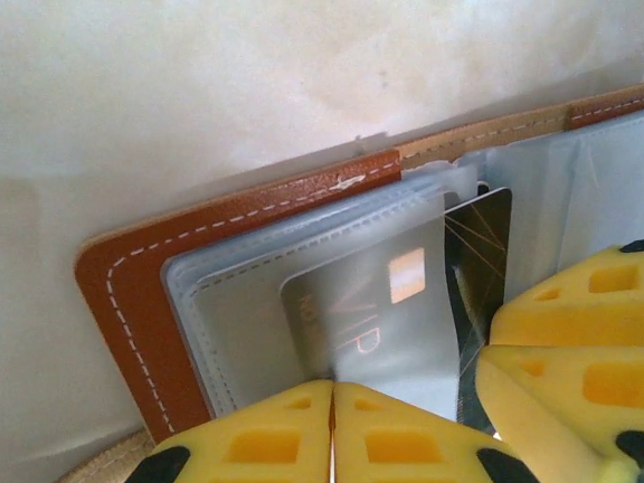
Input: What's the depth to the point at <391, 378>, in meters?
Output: About 0.099 m.
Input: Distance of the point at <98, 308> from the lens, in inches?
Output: About 2.6 in.
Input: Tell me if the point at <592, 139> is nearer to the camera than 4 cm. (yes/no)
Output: No.
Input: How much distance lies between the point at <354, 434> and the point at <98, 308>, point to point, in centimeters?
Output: About 4.4 cm.
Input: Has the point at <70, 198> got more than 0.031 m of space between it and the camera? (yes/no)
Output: Yes.
